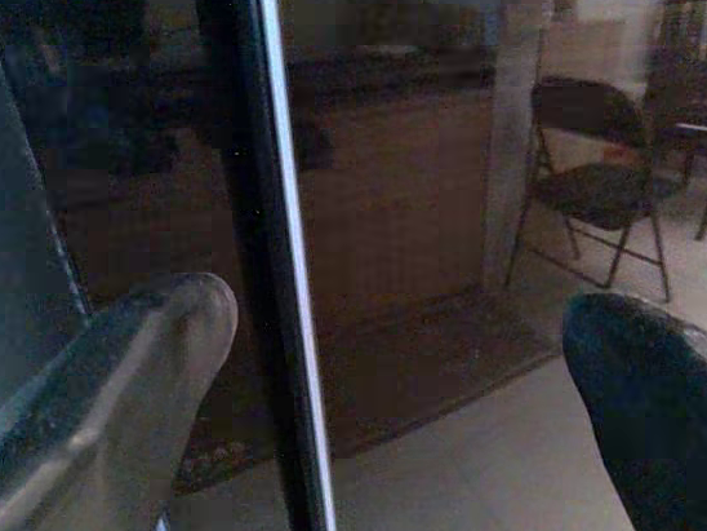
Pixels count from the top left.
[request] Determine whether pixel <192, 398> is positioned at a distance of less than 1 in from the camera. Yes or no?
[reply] no
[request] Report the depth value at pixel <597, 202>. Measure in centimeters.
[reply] 23.9 cm
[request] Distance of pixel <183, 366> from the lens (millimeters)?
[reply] 79 mm
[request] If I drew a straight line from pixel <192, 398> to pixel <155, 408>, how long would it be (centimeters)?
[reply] 1.5 cm
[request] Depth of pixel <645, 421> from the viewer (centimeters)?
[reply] 7.4 cm
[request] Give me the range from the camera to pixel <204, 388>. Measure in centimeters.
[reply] 9.1 cm
